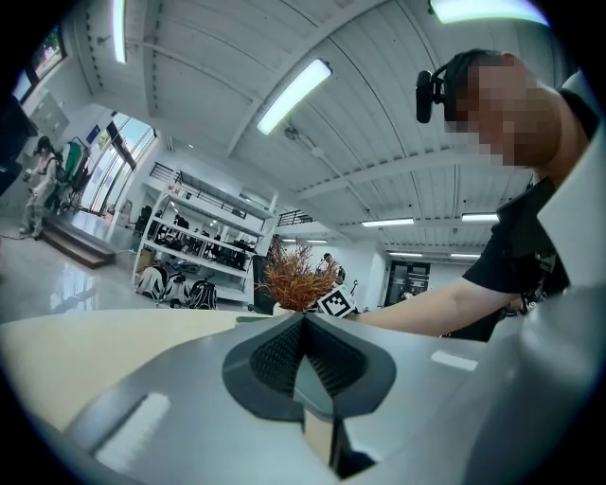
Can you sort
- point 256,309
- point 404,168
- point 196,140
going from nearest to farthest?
point 256,309
point 404,168
point 196,140

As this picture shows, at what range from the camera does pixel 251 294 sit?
110.68 inches

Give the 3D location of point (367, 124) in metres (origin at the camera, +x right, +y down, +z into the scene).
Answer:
(0.848, -1.515, 1.434)

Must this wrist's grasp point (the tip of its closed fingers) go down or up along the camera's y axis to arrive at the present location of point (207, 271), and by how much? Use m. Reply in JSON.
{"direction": "down", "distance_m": 0.548}

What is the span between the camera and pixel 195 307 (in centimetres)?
155.7

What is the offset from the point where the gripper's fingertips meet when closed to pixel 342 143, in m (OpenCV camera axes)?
(0.603, -1.547, 1.760)

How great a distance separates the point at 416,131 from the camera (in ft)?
4.031

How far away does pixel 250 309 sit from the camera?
2.591 feet

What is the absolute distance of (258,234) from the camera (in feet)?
8.838

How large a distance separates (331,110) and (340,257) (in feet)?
14.071

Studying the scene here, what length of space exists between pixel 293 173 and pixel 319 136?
1.164 metres

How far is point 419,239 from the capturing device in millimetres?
3859

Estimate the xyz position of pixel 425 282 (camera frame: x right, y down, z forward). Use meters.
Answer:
(4.412, 1.455, 4.061)

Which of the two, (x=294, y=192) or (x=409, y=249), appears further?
(x=409, y=249)

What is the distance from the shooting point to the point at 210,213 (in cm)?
206.2

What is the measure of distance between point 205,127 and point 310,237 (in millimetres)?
4414

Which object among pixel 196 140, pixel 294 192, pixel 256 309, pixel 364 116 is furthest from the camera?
pixel 294 192

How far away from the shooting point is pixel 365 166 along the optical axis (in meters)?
2.141

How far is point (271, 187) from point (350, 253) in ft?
10.945

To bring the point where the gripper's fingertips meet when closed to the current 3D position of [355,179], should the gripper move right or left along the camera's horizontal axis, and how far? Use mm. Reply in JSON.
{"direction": "right", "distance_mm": 944}

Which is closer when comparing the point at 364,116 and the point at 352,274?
the point at 364,116

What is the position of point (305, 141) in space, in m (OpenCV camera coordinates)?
(0.055, -1.610, 2.011)

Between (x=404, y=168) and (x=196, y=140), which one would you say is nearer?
(x=404, y=168)

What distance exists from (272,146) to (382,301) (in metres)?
5.802

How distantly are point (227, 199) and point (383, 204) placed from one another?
130.26 inches

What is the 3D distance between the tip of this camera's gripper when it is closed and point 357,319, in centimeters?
29.0

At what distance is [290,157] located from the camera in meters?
2.468
